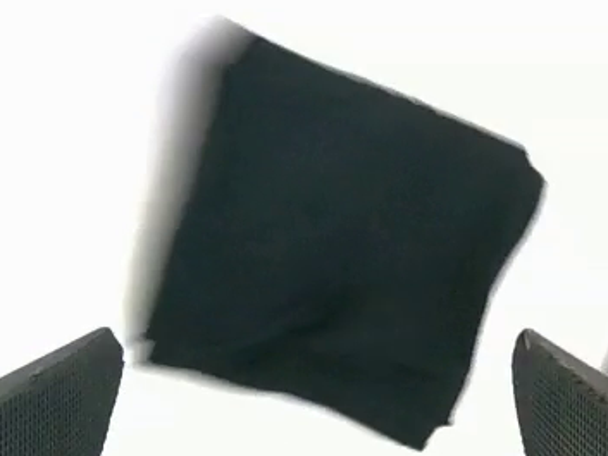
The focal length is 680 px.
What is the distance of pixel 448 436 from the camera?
0.390 meters

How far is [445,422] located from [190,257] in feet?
0.582

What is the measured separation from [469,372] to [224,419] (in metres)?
0.144

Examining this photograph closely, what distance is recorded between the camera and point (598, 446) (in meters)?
0.094

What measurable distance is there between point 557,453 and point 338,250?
250mm

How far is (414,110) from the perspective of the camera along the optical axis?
1.205 ft

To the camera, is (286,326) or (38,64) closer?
(38,64)

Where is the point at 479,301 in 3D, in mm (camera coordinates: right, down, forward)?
(102, 43, 387)

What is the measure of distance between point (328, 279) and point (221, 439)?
10.2 cm

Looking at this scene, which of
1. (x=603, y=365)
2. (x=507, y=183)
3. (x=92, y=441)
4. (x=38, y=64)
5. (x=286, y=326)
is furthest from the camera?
(x=603, y=365)

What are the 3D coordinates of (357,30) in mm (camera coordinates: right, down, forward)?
(28, -103, 359)

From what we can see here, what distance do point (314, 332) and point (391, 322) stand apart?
4.5 cm

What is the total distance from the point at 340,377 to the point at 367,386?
0.018 m

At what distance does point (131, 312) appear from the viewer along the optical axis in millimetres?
340

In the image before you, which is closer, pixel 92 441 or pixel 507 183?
pixel 92 441

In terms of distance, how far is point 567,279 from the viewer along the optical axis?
1.318 ft

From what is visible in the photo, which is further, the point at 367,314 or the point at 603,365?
the point at 603,365

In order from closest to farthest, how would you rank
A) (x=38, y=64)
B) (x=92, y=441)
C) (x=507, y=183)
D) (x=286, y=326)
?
(x=92, y=441) → (x=38, y=64) → (x=286, y=326) → (x=507, y=183)

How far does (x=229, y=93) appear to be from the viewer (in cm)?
34.2

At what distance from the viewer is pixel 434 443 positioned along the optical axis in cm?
38.8

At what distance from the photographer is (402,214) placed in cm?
36.8

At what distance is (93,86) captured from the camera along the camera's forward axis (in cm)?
32.9

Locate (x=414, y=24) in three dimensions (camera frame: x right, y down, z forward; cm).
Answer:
(6.0, -10.9, 36.6)
